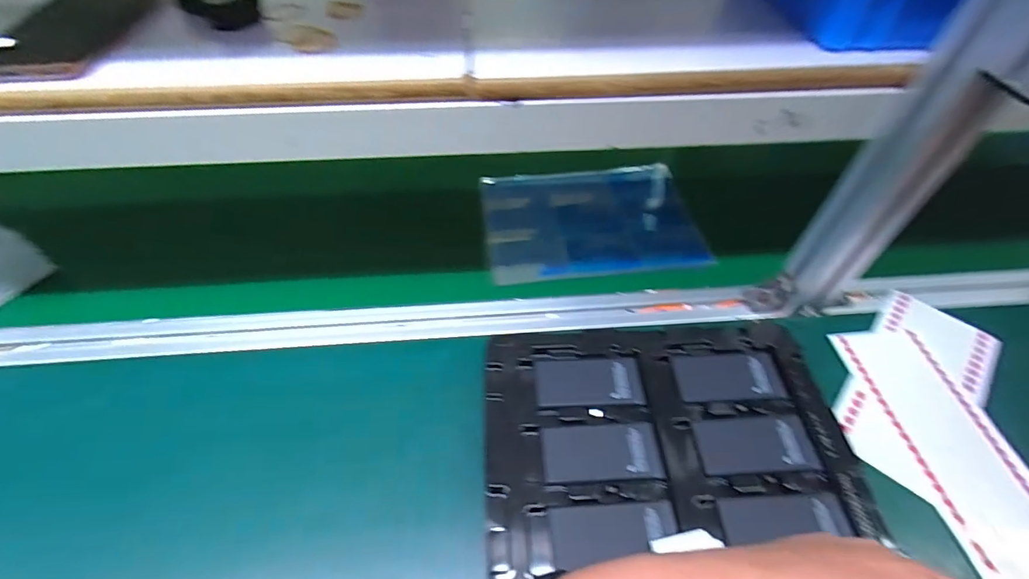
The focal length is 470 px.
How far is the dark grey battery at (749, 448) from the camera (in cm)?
36.3
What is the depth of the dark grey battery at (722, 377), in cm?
39.4
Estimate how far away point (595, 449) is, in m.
0.353
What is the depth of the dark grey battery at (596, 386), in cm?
39.2
